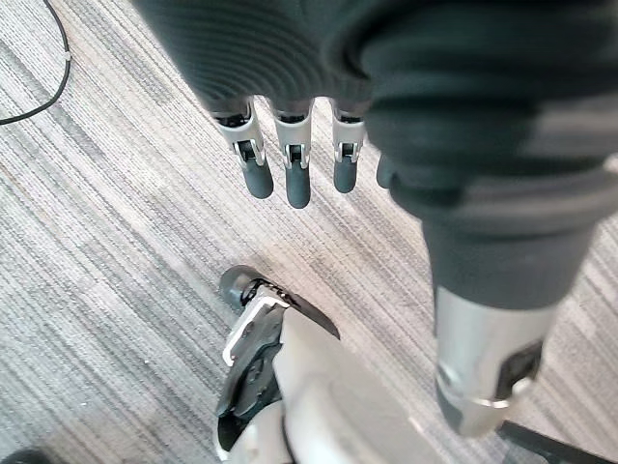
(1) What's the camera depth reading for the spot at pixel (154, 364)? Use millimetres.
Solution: 446mm.
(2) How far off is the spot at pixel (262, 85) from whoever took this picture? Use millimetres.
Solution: 76mm.
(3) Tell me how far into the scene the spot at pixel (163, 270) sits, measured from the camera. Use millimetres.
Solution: 463mm.
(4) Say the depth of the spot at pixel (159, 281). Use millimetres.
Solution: 461mm.
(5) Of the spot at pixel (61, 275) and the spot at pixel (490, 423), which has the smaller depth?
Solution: The spot at pixel (490, 423).
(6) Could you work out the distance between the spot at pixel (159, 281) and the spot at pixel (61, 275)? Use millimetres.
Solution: 140mm.
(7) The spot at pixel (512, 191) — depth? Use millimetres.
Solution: 46mm.
